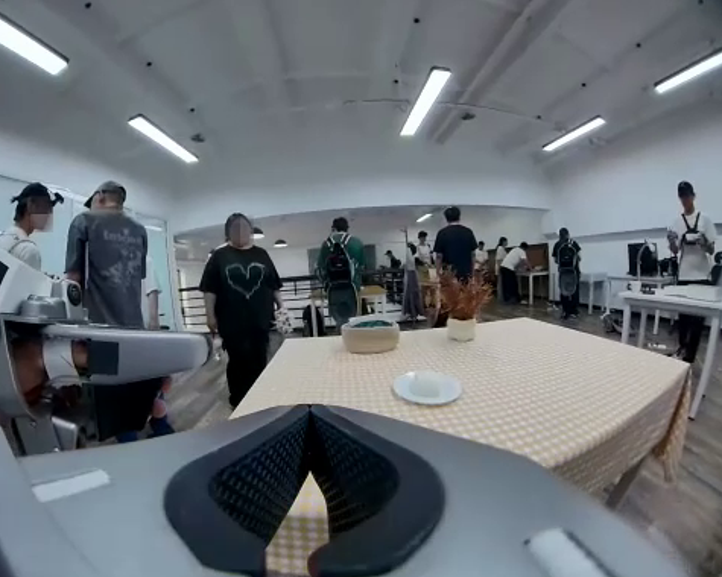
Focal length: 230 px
Length of the straight line joining the point at 406,348 and the point at 254,198 in m? Leave out the unit.

3.81

please estimate depth for the point at 406,348
(Unit: m) Leave out the unit.

0.81

Where along the depth axis is the point at 418,202, counting from the camera in m? Leave out the unit.

3.94

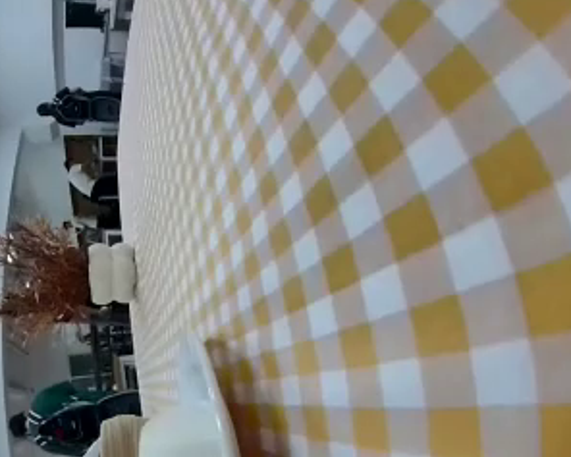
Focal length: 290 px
Length of the straight line joining the point at 47,286 and the point at 108,186 in m? Leave out the unit.

5.08

please estimate depth for the point at 218,253
(Unit: m) Leave out the unit.

0.14

Where along the depth axis is the point at 47,286, counting from the camera in m? Leave out the unit.

0.34

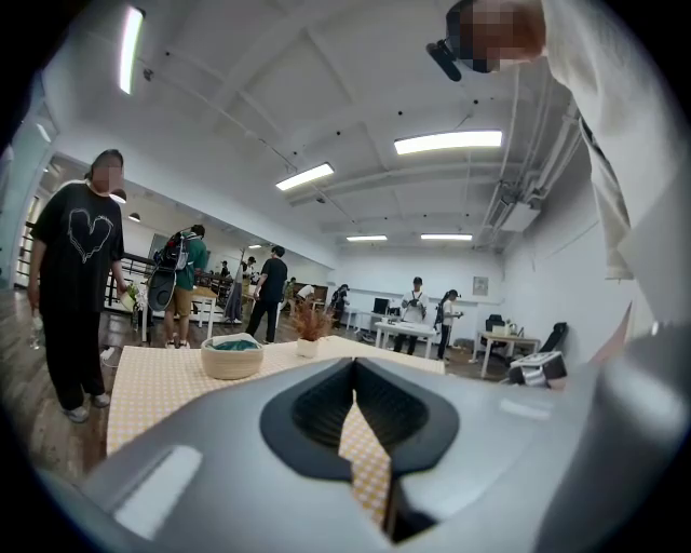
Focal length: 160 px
Length of the straight line joining the point at 489,229 and the point at 362,311 in m? Leave out the unit.

4.20

please estimate depth for the point at 238,304
(Unit: m) Leave out the unit.

2.82

Where along the depth axis is the point at 374,214, counting from the camera in m? Leave out the unit.

4.12

